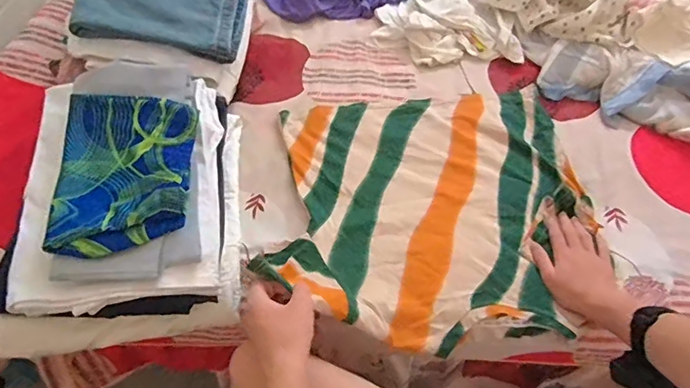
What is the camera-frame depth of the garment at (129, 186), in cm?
62.3
